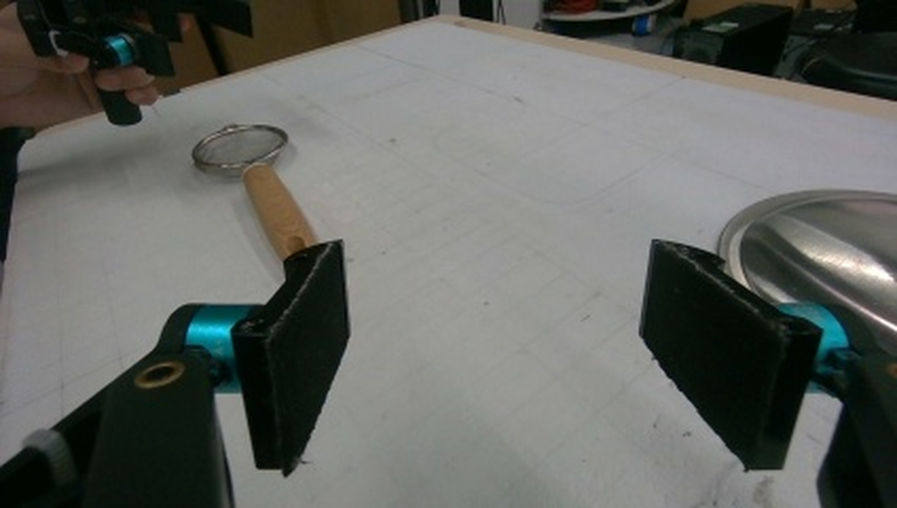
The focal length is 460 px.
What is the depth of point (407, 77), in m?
0.479
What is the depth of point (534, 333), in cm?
19.6
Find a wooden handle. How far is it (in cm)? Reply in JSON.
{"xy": [284, 223], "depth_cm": 25.4}
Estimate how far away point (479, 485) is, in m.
0.150
